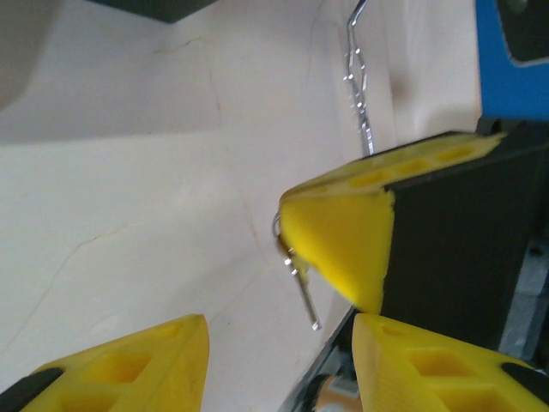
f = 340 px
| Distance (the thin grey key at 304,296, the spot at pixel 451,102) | 49.3cm |
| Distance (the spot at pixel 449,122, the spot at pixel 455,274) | 58.2cm |
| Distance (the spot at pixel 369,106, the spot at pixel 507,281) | 38.7cm |
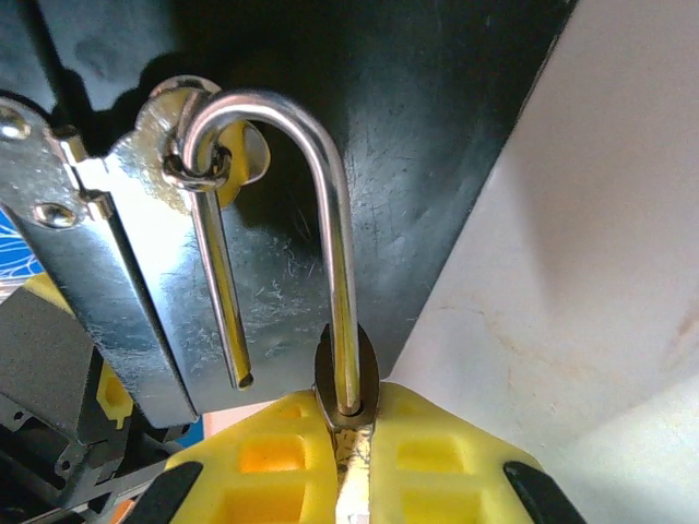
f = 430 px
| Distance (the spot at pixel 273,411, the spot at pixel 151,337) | 4.9cm |
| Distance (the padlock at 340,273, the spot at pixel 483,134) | 3.8cm |
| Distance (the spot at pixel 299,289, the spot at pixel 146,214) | 4.0cm |
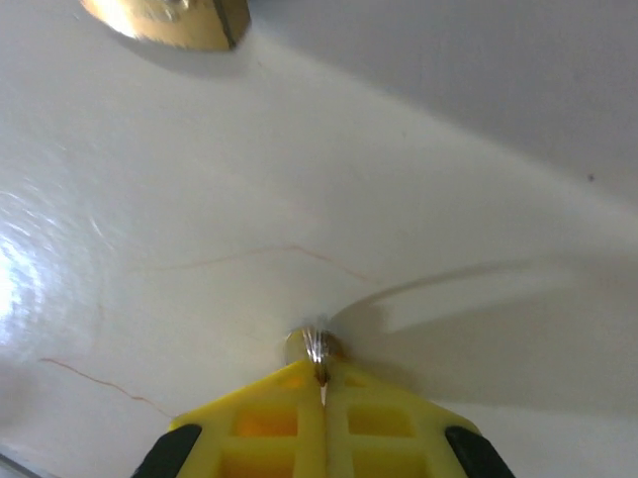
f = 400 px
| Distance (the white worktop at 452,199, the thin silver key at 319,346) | 4.5cm |
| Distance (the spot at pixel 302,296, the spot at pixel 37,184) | 7.2cm |
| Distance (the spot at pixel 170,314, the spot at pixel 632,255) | 10.1cm |
